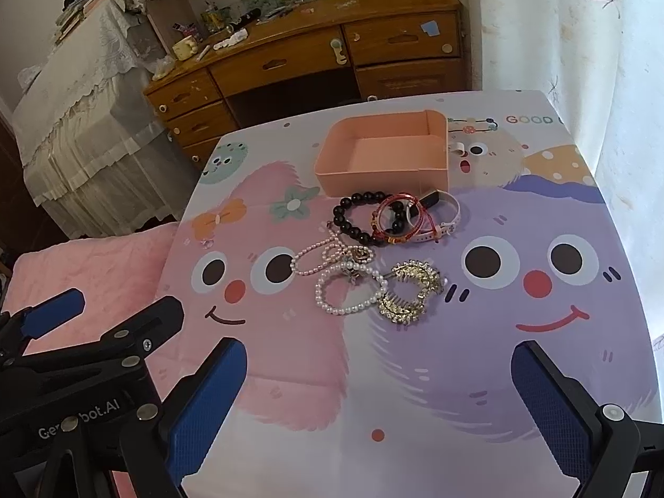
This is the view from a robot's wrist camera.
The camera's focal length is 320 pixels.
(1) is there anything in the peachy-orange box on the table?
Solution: no, it's empty
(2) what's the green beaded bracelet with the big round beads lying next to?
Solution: those big beads are black, not green
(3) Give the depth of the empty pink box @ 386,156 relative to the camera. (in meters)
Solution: About 0.472 metres
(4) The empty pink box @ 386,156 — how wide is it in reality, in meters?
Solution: About 0.187 metres
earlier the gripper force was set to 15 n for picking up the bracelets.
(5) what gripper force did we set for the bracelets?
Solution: it was set to 15 n.
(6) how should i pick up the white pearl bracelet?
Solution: grip it gently by a few beads and lift it slowly so it doesn't snag on the other jewelry.
